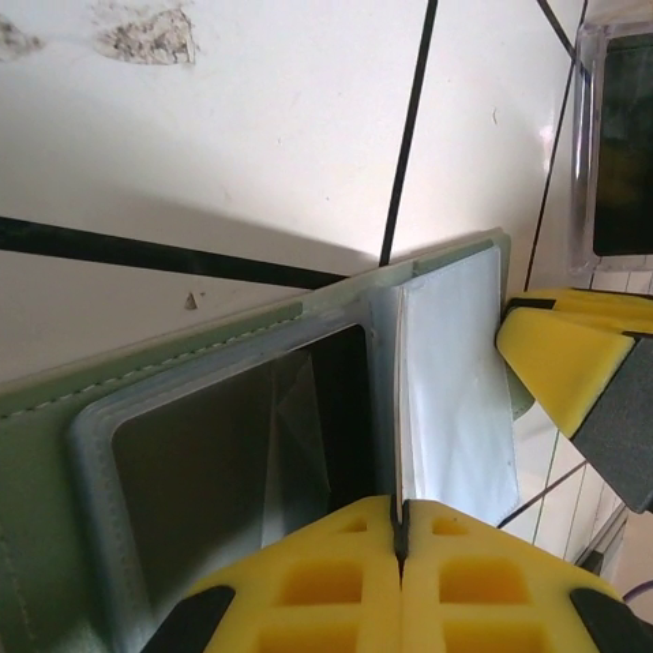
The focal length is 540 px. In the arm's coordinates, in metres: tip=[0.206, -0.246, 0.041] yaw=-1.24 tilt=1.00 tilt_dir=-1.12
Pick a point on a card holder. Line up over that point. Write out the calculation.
Card holder: pixel (42, 450)
Going straight down, the gripper lands at: (274, 469)
Gap right in the image ≈ -0.038 m
Gap up in the image ≈ 0.025 m
Image right, in the arm's axes = (cos(yaw), sin(yaw)) = (cos(-1.24), sin(-1.24)) = (0.325, -0.946)
Image up, in the arm's axes = (-sin(yaw), cos(yaw)) = (0.946, 0.325)
Move = gap right * image right + gap up * image up = -0.038 * (0.325, -0.946) + 0.025 * (0.946, 0.325) = (0.011, 0.044) m
Target = tip + move = (0.206, -0.246) + (0.011, 0.044) = (0.217, -0.202) m
Distance to move = sqrt(0.011^2 + 0.044^2) = 0.045 m
Lined up before the move (within 0.02 m)? 0.045 >= 0.02, so no
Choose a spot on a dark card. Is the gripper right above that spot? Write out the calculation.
Dark card: pixel (649, 137)
Going straight down, the gripper lands at: (274, 469)
Gap right in the image ≈ 0.187 m
Gap up in the image ≈ 0.062 m
Image right, in the arm's axes = (cos(yaw), sin(yaw)) = (cos(-1.24), sin(-1.24)) = (0.325, -0.946)
Image up, in the arm's axes = (-sin(yaw), cos(yaw)) = (0.946, 0.325)
Move = gap right * image right + gap up * image up = 0.187 * (0.325, -0.946) + 0.062 * (0.946, 0.325) = (0.119, -0.157) m
Target = tip + move = (0.206, -0.246) + (0.119, -0.157) = (0.325, -0.403) m
Distance to move = sqrt(0.119^2 + (-0.157)^2) = 0.197 m
Lined up (within 0.02 m)? 0.197 >= 0.02, so no
